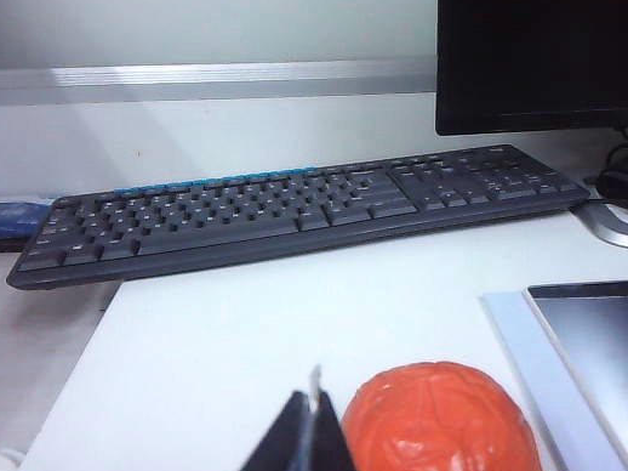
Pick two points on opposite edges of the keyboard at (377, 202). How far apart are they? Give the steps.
Real size ≈ 43.0 cm
Edge pixels: (26, 247), (567, 178)
Size in pixels = √((567 − 26)² + (247 − 178)²) = 545 px
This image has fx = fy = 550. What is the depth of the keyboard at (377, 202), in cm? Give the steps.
Depth = focal length × real size ÷ size in pixels = 550 × 43.0 ÷ 545 = 43.4 cm
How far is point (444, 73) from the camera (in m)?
0.407
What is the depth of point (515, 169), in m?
0.504
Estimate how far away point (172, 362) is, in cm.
30.7
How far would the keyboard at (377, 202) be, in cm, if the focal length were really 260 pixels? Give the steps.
Depth = focal length × real size ÷ size in pixels = 260 × 43.0 ÷ 545 = 20.5 cm
